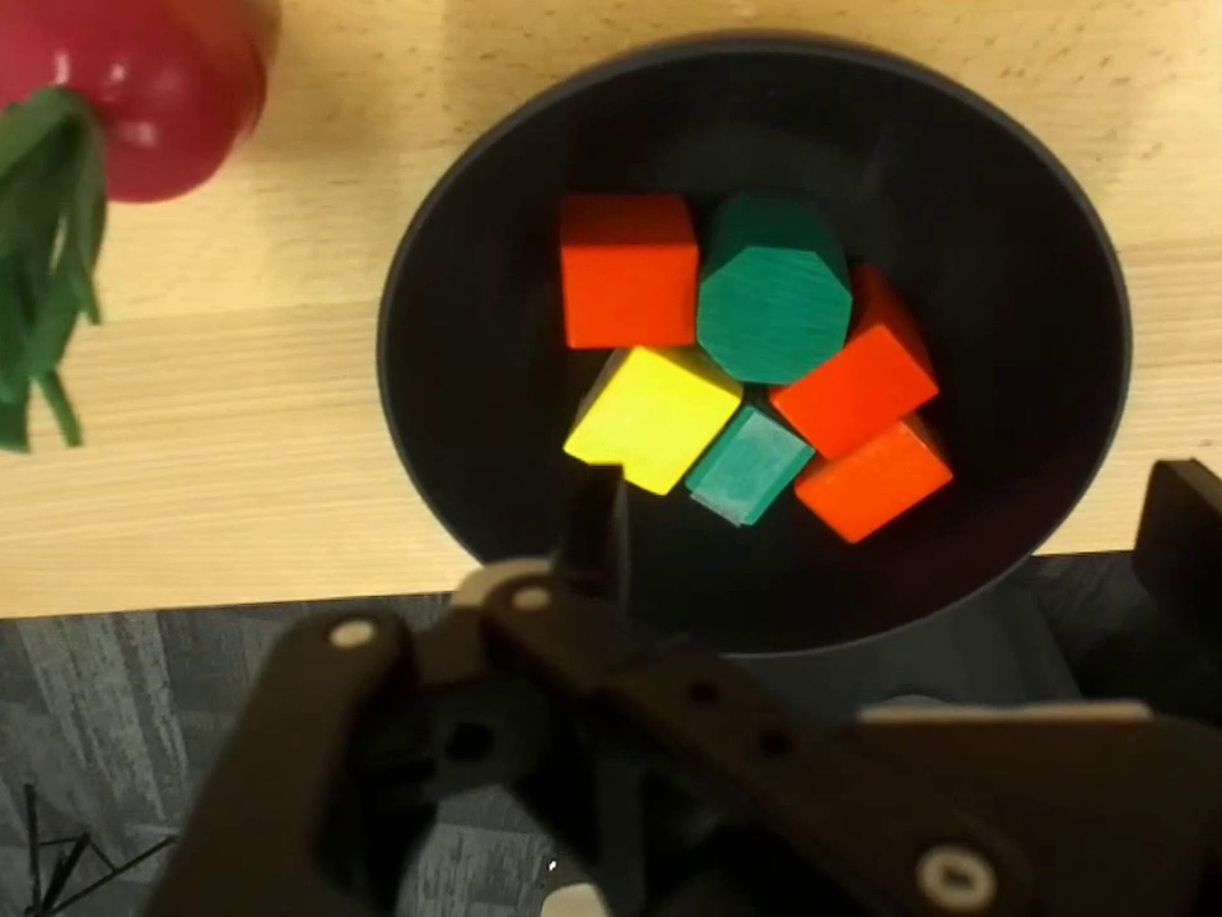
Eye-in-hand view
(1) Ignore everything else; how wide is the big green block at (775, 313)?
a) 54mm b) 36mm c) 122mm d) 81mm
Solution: b) 36mm
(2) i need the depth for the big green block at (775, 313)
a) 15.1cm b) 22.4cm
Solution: b) 22.4cm
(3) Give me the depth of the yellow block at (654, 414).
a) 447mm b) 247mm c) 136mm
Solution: b) 247mm
